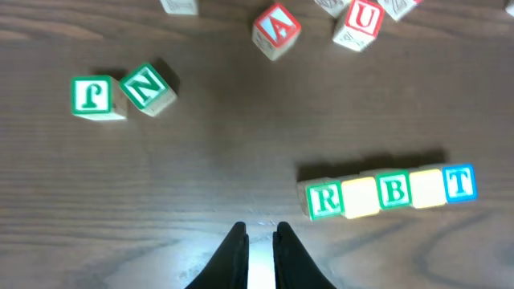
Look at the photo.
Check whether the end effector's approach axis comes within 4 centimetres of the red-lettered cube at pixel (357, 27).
no
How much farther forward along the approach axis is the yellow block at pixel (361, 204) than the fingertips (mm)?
103 millimetres
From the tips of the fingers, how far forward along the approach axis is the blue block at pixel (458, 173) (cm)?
12.3 centimetres
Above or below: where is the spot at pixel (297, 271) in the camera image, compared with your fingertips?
below
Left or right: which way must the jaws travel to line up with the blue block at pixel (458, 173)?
right
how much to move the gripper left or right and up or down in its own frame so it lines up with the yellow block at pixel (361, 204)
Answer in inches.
3.4 inches right and 2.7 inches down
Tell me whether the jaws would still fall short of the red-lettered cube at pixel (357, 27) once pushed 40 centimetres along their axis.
no
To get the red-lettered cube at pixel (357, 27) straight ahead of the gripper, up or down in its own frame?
up
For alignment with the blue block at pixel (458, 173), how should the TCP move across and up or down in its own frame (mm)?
176 millimetres right and 51 millimetres down
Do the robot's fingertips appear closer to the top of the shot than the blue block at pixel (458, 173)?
no
